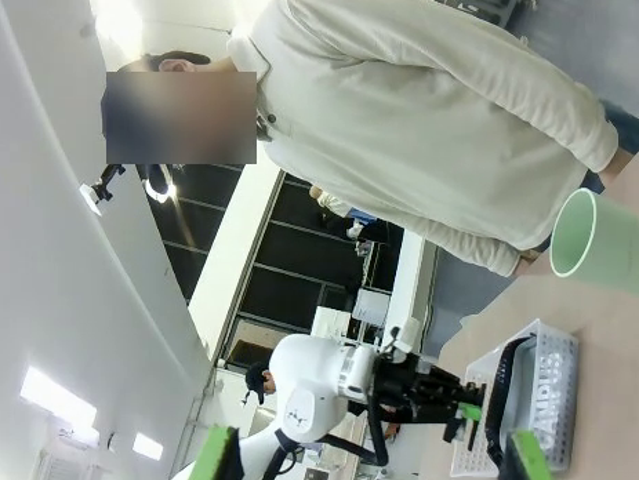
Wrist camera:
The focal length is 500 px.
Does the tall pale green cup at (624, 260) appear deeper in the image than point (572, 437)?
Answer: no
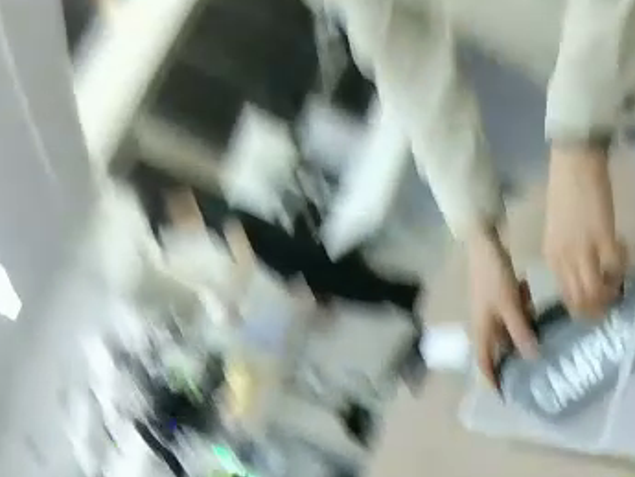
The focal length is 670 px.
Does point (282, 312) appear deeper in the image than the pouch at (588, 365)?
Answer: yes
